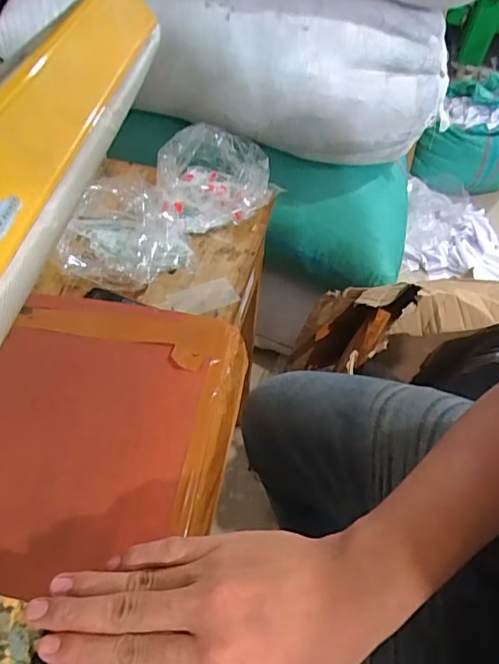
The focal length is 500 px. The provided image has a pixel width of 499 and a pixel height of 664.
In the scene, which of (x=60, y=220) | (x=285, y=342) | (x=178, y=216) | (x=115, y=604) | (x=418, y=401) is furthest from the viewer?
(x=285, y=342)

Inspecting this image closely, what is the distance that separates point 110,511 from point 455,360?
3.220 ft

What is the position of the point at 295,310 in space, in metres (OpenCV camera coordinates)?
(0.124, -0.059, 1.361)

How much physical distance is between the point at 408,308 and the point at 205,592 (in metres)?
0.78

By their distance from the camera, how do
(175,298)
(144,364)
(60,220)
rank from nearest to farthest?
(60,220), (144,364), (175,298)

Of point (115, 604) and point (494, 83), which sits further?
point (494, 83)

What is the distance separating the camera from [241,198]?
778mm

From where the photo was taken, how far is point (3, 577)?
13.40 inches

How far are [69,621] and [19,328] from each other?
0.28 meters

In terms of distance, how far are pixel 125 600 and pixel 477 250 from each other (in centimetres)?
181.1

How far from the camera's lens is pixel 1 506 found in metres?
0.37

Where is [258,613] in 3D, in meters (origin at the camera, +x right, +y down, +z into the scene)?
(0.005, 0.151, 0.271)

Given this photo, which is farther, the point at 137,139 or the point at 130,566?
the point at 137,139

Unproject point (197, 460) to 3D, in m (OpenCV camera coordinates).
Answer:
(-0.042, 0.103, 0.405)

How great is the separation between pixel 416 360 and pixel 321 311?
33.8cm

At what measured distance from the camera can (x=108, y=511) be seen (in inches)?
14.62

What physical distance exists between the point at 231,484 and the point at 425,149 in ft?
4.48

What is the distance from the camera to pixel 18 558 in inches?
13.74

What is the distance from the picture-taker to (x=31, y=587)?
0.34 meters

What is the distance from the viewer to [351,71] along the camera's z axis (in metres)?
0.94

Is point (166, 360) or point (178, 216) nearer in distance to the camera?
point (166, 360)

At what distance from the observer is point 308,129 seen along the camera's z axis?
989mm

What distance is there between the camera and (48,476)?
38.9 cm
